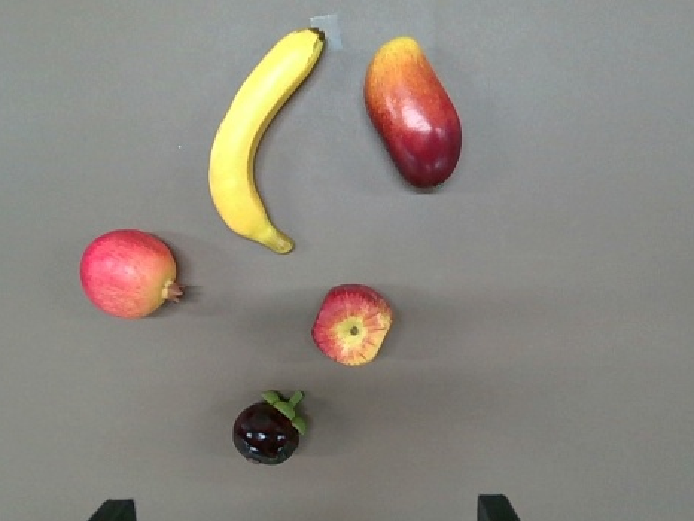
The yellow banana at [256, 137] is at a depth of 49.5 centimeters.
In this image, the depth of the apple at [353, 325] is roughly 48.0 centimeters.
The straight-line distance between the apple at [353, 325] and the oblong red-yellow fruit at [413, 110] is 17.8 centimeters.
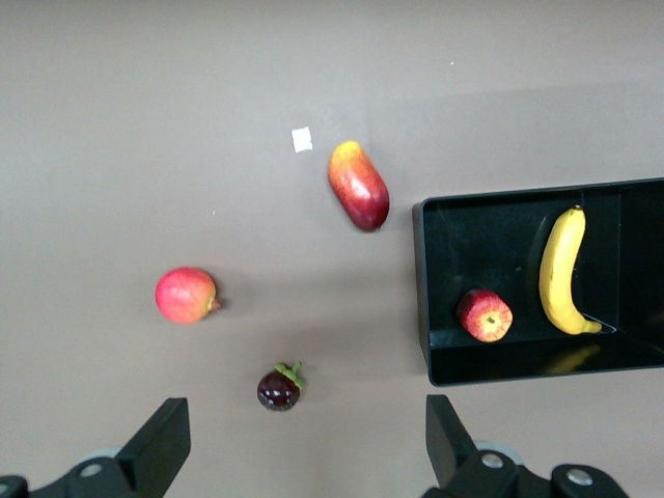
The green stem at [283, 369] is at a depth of 58.7 centimeters.
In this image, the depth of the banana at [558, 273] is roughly 55.6 centimeters.
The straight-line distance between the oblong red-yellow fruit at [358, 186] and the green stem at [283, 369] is 28.6 centimeters.
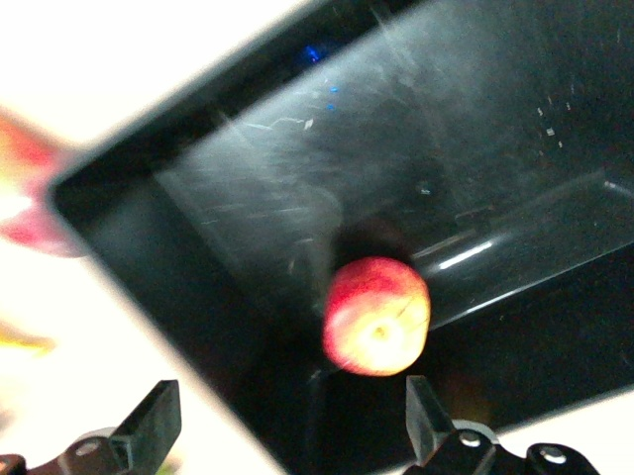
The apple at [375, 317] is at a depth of 23.0 centimeters.
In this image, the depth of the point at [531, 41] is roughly 22.1 centimeters.
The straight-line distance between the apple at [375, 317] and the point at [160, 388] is 12.9 centimeters.
